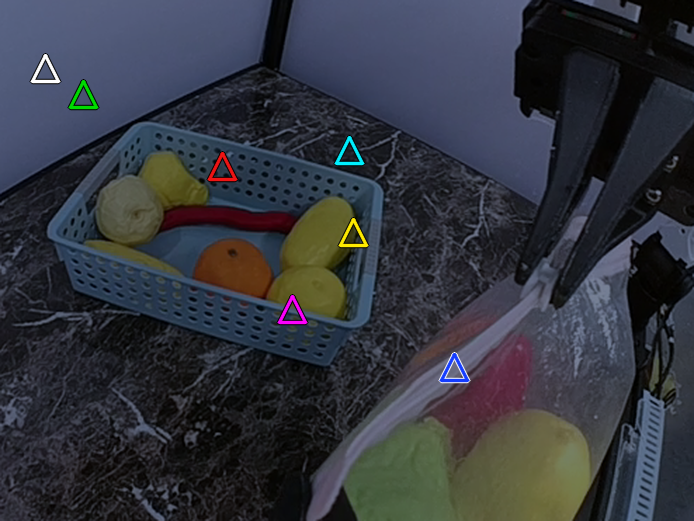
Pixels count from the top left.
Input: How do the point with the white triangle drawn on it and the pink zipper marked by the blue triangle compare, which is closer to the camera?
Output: The pink zipper marked by the blue triangle.
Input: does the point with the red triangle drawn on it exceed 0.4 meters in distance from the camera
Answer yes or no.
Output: Yes.
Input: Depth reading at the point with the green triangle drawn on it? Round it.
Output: 0.55 meters.
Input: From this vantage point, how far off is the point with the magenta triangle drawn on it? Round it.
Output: 0.38 meters.
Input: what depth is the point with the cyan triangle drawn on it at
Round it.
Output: 0.72 meters.
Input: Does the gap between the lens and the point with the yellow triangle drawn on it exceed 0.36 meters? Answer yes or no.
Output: Yes.
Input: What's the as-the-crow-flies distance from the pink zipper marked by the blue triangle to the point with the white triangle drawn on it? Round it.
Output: 0.59 meters.
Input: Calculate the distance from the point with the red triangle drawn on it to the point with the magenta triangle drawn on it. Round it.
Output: 0.24 meters.
